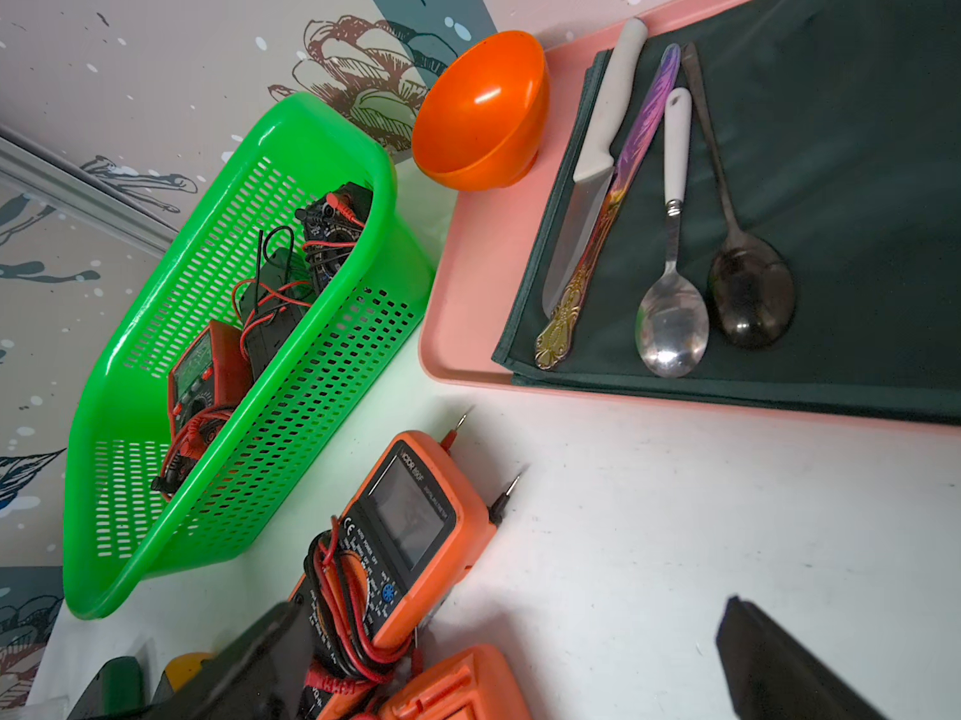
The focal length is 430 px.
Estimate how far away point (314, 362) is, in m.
0.290
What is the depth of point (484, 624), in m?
0.248
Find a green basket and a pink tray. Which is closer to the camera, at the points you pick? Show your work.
Green basket: at (106, 495), depth ≈ 37.1 cm
Pink tray: at (497, 218), depth ≈ 33.4 cm
Comparison: 33.4 < 37.1
Closer to the camera: pink tray
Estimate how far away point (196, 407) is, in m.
0.377
